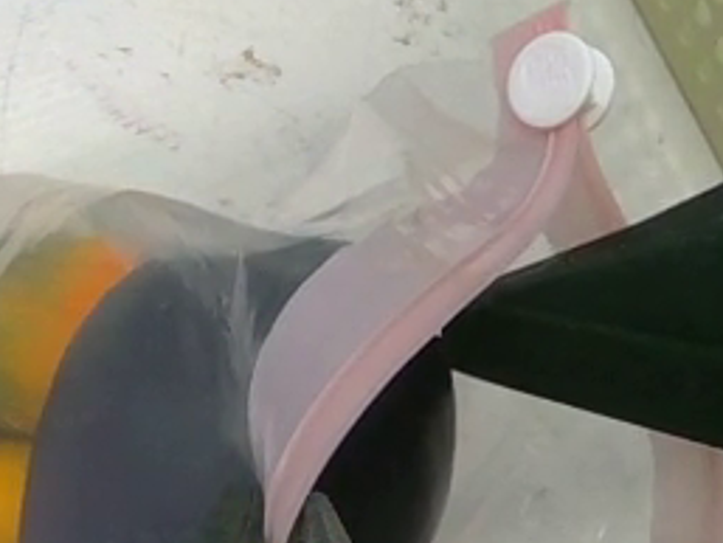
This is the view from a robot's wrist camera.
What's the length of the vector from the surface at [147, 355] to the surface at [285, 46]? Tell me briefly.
Just about 254 mm.

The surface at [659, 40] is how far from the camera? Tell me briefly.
Roughly 451 mm.

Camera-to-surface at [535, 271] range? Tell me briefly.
Somewhere near 213 mm.

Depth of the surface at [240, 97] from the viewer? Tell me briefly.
Around 431 mm.

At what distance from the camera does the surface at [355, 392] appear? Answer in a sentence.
The camera is 140 mm from the surface at [355, 392].

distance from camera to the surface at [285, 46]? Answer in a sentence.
I'd say 439 mm.

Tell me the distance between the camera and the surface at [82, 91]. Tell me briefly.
Looks like 423 mm.

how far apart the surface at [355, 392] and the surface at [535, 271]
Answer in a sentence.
It comes to 80 mm.

